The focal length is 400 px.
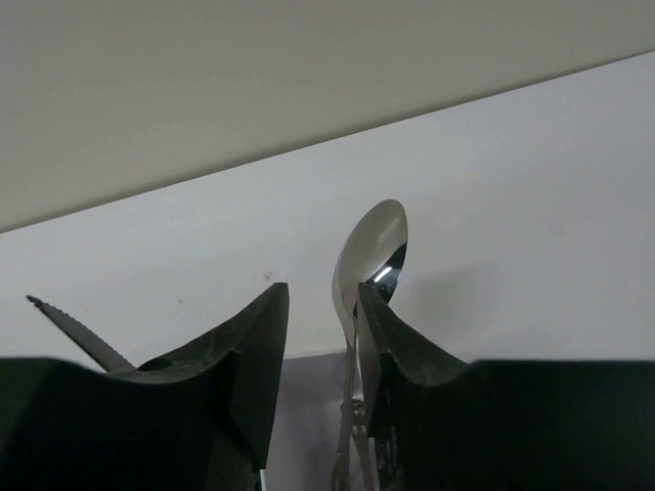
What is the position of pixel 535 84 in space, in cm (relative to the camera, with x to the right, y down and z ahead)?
(21.1, -16.8, 42.2)

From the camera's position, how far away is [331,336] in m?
0.312

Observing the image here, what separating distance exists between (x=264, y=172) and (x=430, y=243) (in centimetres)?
18.8

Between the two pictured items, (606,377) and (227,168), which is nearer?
(606,377)

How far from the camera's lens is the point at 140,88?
33.4cm

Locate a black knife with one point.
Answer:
(67,327)

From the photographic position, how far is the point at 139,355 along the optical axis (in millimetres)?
331

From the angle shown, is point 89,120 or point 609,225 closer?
point 609,225

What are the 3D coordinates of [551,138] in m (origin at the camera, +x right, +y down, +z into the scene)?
(0.205, -0.100, 0.381)

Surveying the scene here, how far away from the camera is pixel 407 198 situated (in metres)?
0.370

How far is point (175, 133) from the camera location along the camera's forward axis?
38.0 cm

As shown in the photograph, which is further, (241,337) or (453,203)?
(453,203)

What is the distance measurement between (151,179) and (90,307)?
0.142 m

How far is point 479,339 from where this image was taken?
292 mm

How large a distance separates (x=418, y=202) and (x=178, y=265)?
0.753 ft

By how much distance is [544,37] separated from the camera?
37.7 centimetres

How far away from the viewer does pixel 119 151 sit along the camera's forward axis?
0.383m

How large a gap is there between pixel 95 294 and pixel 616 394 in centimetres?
42.3

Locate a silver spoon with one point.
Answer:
[370, 251]
